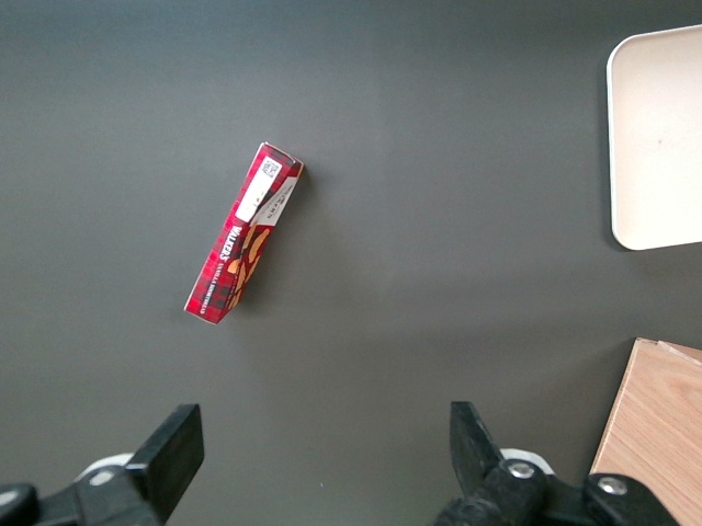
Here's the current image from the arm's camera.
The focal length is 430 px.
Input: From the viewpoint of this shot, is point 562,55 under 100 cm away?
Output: Yep
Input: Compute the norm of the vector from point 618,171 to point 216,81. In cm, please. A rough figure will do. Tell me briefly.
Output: In the real scene, point 618,171 and point 216,81 are separated by 53 cm, point to point.
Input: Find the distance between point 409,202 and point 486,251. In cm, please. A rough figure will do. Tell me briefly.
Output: Point 409,202 and point 486,251 sit about 12 cm from each other.
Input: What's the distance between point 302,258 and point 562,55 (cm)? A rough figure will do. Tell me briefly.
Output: The 3D distance between point 302,258 and point 562,55 comes to 42 cm.
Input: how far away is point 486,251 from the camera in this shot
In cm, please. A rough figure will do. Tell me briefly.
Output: Seen from the camera, point 486,251 lies at a depth of 57 cm.
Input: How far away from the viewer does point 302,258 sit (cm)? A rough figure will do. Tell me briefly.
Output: Seen from the camera, point 302,258 lies at a depth of 57 cm.
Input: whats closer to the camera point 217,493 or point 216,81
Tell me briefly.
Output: Out of point 217,493 and point 216,81, closest to the camera is point 216,81.
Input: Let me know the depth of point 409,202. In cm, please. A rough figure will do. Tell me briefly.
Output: Point 409,202 appears at a camera distance of 56 cm.
